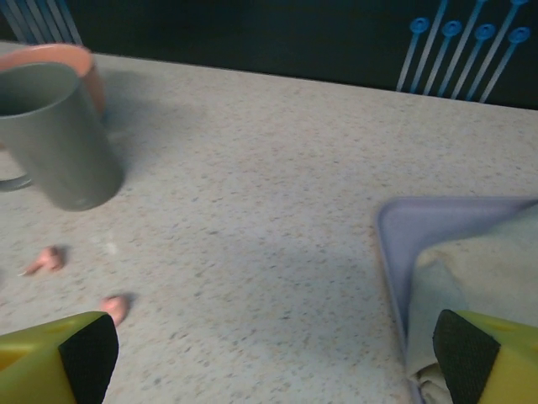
compared to the cloth at pixel (x=484, y=273), the cup at pixel (x=53, y=135) is more to the left in this shot.
The way the cloth at pixel (x=484, y=273) must go, vertically in the frame, to land at the cup at pixel (x=53, y=135) is up.
